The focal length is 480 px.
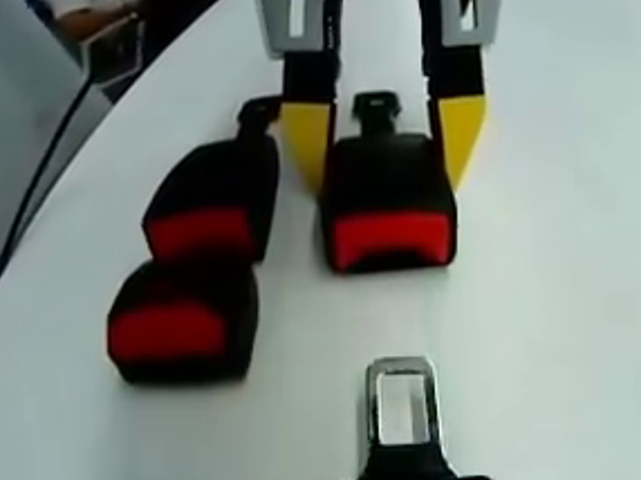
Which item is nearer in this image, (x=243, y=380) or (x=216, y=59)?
(x=243, y=380)

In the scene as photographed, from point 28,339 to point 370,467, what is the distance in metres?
0.18

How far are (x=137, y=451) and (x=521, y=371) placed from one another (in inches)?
5.64

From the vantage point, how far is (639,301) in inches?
6.58

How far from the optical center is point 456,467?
0.13 meters

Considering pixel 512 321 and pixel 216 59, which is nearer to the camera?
pixel 512 321

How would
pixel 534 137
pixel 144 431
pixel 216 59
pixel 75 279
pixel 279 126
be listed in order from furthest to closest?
pixel 216 59
pixel 279 126
pixel 534 137
pixel 75 279
pixel 144 431

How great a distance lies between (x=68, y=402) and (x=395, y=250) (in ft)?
0.49

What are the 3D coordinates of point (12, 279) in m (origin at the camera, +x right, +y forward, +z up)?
(-0.185, 0.242, -0.011)

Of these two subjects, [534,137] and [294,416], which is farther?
[534,137]

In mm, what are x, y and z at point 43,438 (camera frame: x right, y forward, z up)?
(-120, 163, -73)

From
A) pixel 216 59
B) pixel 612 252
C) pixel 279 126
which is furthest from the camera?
pixel 216 59

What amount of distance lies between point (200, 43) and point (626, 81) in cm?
39.9

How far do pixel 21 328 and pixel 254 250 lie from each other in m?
0.14

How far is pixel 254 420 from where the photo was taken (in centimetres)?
15.6

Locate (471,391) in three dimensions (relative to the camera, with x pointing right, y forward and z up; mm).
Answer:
(52, 151, -51)

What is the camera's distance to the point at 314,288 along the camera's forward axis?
7.67 inches

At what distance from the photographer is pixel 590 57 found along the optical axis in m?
0.35

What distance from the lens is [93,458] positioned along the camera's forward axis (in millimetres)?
154

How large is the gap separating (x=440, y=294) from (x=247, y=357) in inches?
3.09

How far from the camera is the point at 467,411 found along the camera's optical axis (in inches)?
5.75

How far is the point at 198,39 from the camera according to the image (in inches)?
18.88

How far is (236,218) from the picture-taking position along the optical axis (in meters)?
0.19
